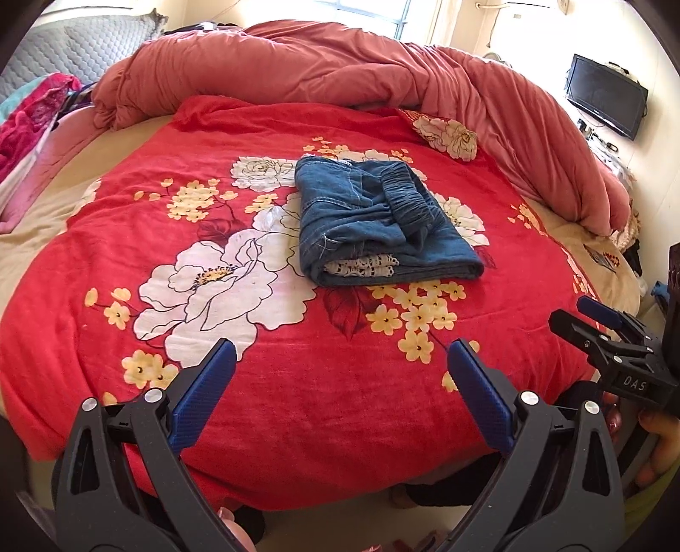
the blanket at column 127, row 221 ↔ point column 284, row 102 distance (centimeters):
45.4
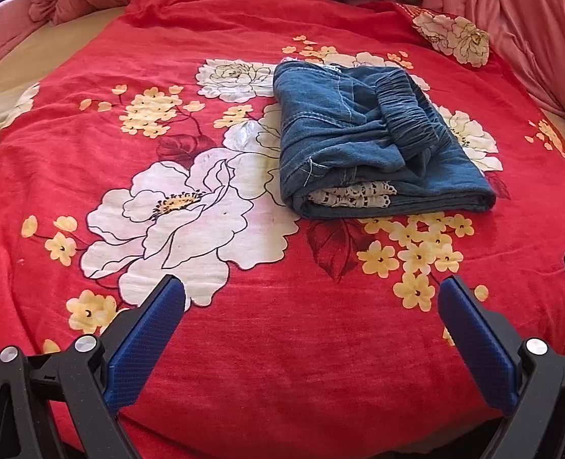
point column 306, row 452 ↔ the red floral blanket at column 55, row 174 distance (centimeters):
26.7
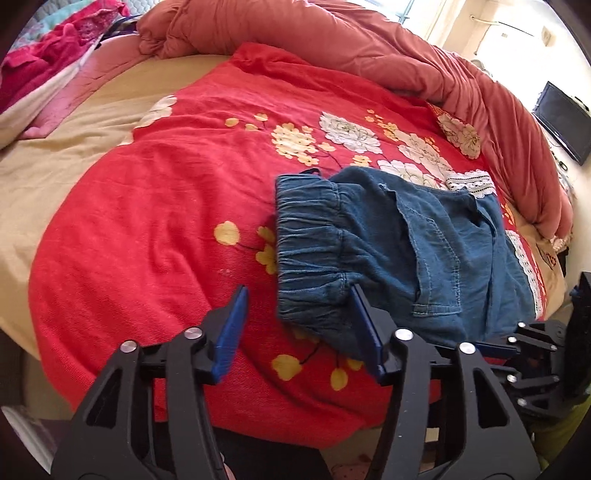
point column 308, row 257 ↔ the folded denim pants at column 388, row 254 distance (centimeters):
5.5
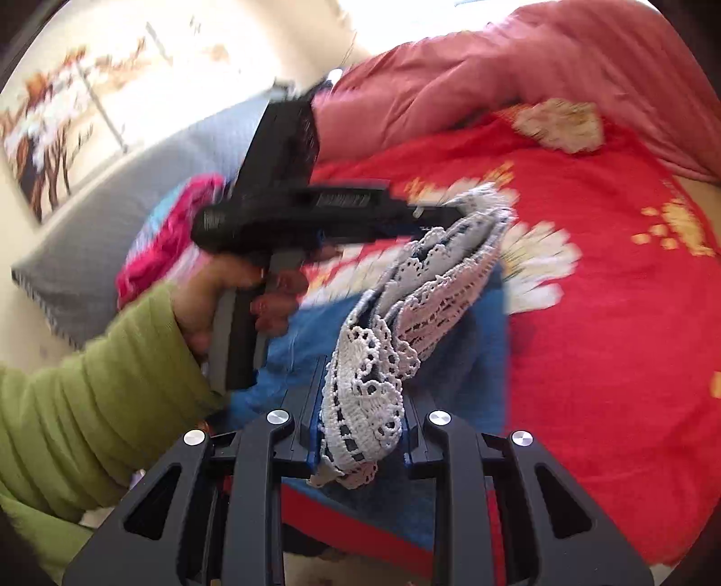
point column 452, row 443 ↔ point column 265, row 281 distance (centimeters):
14.7
